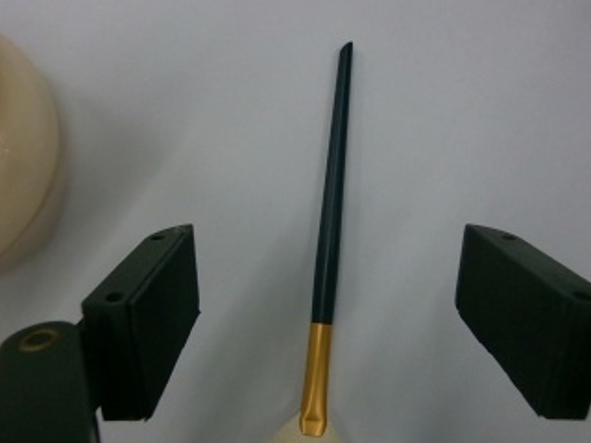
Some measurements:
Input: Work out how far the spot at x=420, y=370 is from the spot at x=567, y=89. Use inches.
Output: 4.8
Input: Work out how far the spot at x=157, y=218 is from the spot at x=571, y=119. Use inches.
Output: 6.3
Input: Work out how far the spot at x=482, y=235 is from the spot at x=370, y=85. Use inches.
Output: 3.4
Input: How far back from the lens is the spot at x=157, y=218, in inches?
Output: 5.8
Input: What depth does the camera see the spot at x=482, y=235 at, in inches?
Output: 3.6
